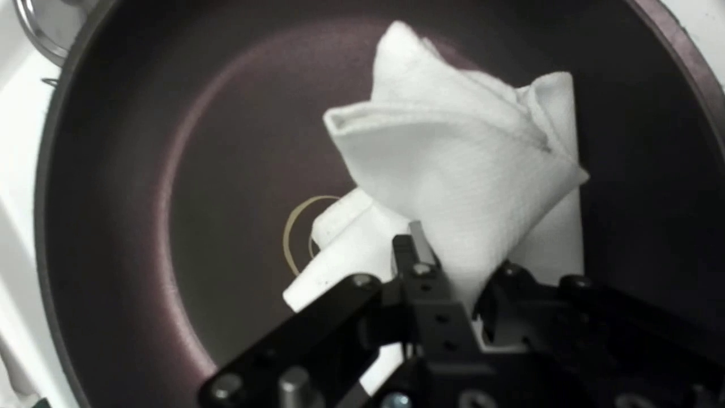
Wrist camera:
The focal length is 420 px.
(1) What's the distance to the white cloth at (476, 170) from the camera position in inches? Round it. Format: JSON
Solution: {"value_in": 5}
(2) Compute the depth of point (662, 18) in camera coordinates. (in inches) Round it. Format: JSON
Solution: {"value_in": 5}
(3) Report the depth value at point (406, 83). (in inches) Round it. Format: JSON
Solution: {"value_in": 6}
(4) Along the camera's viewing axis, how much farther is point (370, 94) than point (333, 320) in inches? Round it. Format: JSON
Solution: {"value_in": 4}
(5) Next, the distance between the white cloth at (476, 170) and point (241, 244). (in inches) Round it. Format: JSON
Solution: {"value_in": 6}
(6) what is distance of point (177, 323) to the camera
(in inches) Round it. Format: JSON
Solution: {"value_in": 10}
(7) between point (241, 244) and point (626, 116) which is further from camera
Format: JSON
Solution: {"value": "point (241, 244)"}
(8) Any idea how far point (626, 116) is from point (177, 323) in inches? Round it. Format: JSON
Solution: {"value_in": 10}
